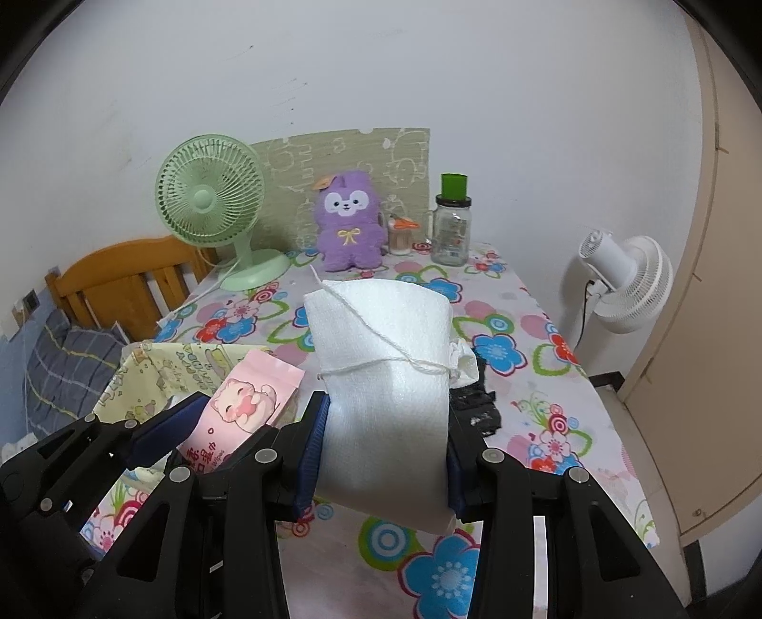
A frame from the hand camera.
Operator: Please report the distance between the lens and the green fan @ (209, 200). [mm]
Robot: Its depth is about 396mm.
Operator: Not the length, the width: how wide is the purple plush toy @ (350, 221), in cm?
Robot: Best guess: 12.9cm.
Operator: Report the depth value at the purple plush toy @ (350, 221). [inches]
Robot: Depth: 21.6in.
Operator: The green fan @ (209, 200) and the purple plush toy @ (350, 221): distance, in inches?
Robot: 10.7in
